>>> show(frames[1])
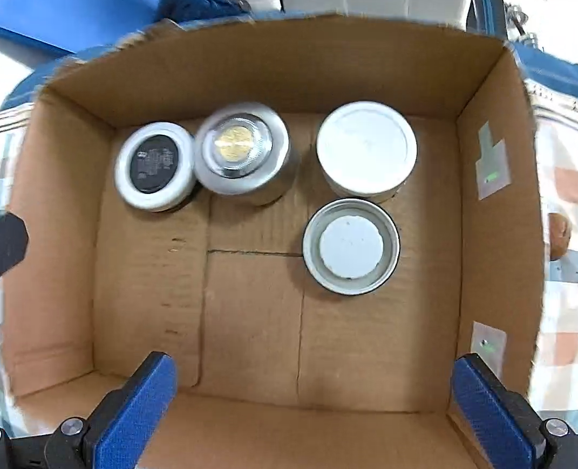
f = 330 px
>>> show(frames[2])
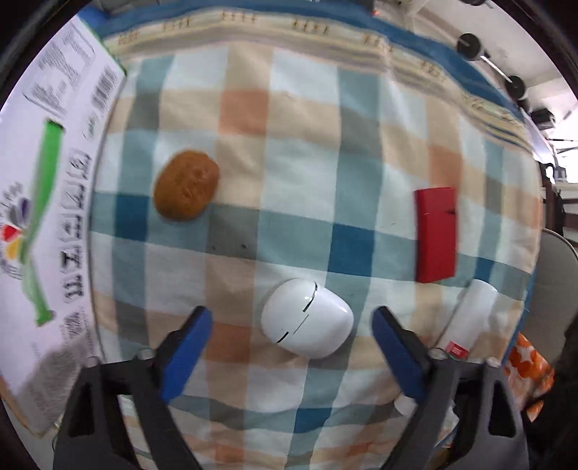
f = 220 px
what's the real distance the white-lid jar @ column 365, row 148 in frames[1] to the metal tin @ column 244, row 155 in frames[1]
Between the white-lid jar @ column 365, row 148 in frames[1] and the metal tin @ column 244, row 155 in frames[1], the distance is 0.083 m.
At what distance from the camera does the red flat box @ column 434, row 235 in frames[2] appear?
The distance between the lens and the red flat box @ column 434, row 235 in frames[2] is 0.134 m.
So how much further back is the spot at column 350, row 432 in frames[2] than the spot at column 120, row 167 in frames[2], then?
The depth gap between the spot at column 120, row 167 in frames[2] and the farther spot at column 350, row 432 in frames[2] is 0.051 m.
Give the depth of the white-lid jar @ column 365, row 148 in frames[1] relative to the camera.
The distance from the camera to the white-lid jar @ column 365, row 148 in frames[1] is 0.218 m.
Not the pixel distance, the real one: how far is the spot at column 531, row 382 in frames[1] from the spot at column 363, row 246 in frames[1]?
A string stretched from the spot at column 531, row 382 in frames[1] to the spot at column 363, row 246 in frames[1] would measure 0.142 m.
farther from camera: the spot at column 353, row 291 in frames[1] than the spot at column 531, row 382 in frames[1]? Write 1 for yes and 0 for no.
1
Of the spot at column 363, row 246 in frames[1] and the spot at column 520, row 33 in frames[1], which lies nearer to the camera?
Of the spot at column 363, row 246 in frames[1] and the spot at column 520, row 33 in frames[1], the camera is closer to the spot at column 363, row 246 in frames[1].
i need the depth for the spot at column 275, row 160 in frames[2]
The picture puts the spot at column 275, row 160 in frames[2] at a depth of 0.124 m.
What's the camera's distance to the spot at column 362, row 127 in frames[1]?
The spot at column 362, row 127 in frames[1] appears at a camera distance of 0.220 m.
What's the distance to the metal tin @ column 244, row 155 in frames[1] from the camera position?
The estimated depth of the metal tin @ column 244, row 155 in frames[1] from the camera is 0.220 m.
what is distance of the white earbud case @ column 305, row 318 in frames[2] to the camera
The white earbud case @ column 305, row 318 in frames[2] appears at a camera distance of 0.122 m.
